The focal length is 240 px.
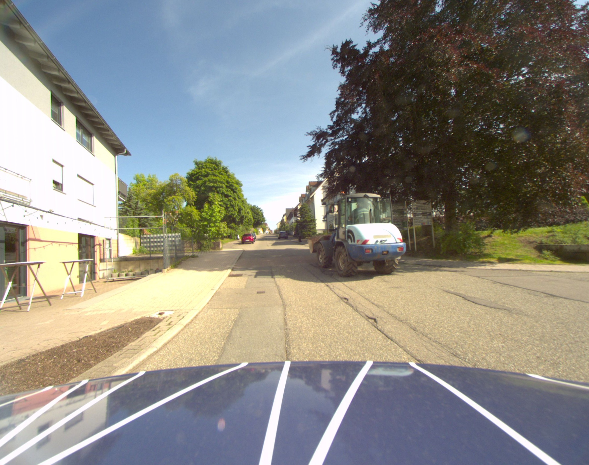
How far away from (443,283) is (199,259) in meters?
12.8

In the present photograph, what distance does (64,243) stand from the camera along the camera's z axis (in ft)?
33.3

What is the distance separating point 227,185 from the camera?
1148 inches

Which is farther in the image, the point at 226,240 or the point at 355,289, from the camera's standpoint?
the point at 226,240

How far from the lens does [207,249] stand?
71.5 ft

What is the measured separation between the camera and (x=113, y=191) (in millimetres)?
15844

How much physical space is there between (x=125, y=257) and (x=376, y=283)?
1715cm

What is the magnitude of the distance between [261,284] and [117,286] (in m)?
7.48

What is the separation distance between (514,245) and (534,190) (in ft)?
12.9

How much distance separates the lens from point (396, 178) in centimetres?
1307

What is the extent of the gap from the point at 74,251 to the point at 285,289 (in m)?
10.7

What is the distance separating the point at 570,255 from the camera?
10.1 metres

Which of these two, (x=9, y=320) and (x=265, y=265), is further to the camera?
(x=265, y=265)

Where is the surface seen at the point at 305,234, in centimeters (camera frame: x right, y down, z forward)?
(175, 33, 4189)

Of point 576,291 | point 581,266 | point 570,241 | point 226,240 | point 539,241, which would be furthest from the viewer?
point 226,240

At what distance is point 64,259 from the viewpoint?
10.1 metres

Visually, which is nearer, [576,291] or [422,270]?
[576,291]

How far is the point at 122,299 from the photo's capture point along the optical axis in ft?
20.0

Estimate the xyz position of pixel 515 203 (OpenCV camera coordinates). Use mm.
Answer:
(8958, -1144, 10162)

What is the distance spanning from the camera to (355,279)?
7.13 meters

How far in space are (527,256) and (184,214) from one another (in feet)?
83.7

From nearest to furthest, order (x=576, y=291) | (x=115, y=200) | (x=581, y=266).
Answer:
(x=576, y=291) → (x=581, y=266) → (x=115, y=200)

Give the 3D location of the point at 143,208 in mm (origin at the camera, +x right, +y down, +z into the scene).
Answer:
(-13744, -2110, 21652)
